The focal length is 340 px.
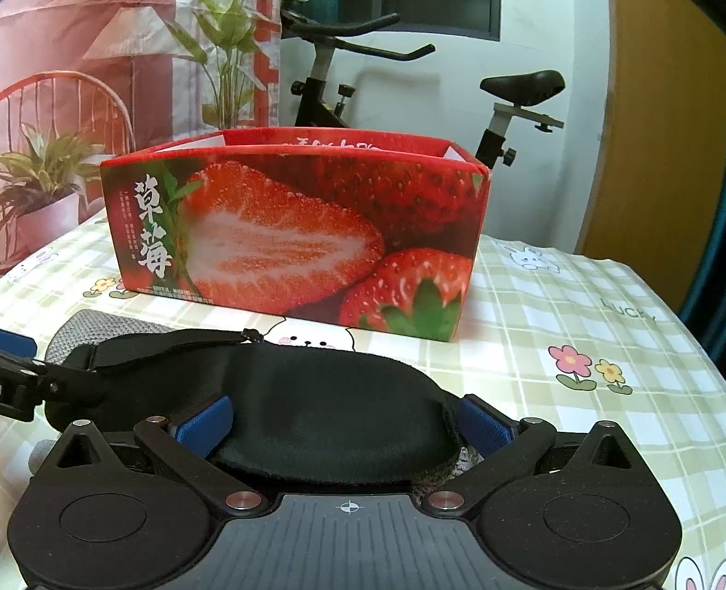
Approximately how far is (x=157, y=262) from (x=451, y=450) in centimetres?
26.3

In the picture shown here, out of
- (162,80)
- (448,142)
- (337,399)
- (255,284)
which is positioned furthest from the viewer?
(162,80)

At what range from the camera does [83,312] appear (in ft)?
0.652

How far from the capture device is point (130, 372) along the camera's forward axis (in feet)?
0.471

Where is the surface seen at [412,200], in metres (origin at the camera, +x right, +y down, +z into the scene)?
(0.030, -0.057, 0.200)

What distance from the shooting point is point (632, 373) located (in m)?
0.221

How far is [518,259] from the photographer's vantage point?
40.8cm

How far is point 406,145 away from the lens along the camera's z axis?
38.4 cm

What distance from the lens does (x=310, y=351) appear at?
0.156 metres

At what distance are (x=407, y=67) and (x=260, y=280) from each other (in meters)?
1.199

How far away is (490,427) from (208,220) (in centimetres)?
22.1

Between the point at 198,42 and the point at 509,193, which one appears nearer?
the point at 198,42

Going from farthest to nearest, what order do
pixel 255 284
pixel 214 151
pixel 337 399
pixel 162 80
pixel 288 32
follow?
pixel 288 32 → pixel 162 80 → pixel 255 284 → pixel 214 151 → pixel 337 399

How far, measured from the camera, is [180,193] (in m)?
0.219

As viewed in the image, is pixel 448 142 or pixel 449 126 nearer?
pixel 448 142

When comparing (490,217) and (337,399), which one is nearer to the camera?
(337,399)

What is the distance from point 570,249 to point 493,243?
0.487 meters

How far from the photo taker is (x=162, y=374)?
146 mm

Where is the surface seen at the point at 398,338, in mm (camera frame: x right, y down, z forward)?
(26, 31, 248)

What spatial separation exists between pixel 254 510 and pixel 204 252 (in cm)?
22.8

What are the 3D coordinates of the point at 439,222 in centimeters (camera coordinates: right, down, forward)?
(4.7, -4.5, 20.4)

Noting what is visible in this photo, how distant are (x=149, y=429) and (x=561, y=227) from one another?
110.4 centimetres

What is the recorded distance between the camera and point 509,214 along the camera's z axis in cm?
118.4
